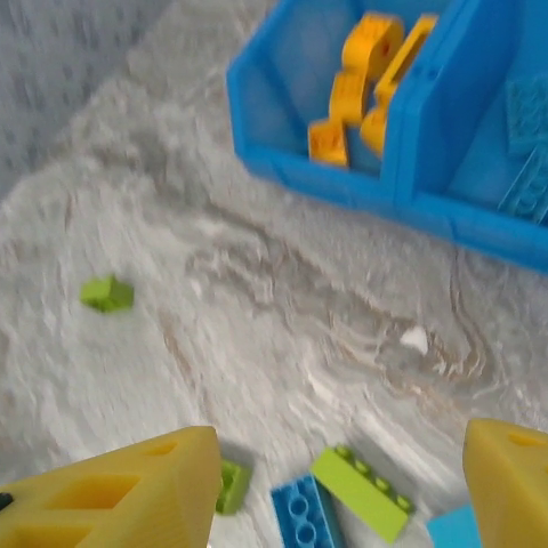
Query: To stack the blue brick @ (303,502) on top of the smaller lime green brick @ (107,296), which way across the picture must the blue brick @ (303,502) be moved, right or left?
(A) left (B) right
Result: A
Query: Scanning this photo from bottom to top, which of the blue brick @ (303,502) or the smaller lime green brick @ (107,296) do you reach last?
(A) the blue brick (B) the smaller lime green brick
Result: B
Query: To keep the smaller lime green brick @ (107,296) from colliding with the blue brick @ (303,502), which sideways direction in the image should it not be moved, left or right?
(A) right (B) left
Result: A
